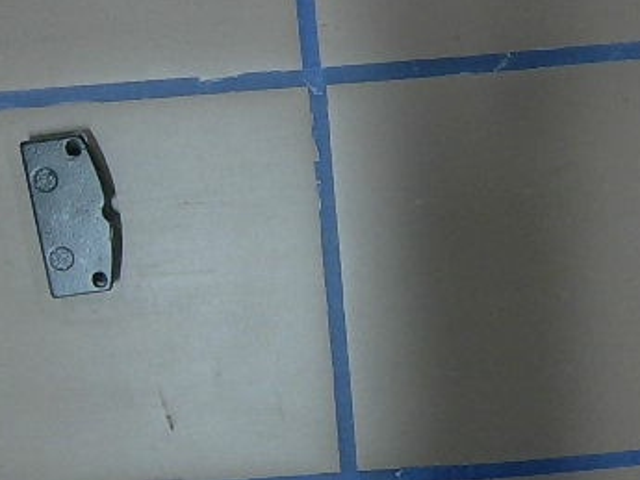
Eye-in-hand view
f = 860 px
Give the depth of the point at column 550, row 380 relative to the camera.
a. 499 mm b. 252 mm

a.

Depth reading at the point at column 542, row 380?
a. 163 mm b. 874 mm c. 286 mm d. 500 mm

d.

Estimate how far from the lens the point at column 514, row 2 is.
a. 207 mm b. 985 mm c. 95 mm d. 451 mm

d.

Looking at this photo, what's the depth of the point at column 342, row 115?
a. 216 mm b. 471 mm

b.

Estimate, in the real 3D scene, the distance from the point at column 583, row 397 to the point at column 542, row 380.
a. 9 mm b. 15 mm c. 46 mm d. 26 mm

d.

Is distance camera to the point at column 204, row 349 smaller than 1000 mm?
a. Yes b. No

a.

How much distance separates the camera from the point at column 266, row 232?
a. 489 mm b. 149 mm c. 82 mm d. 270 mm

a.

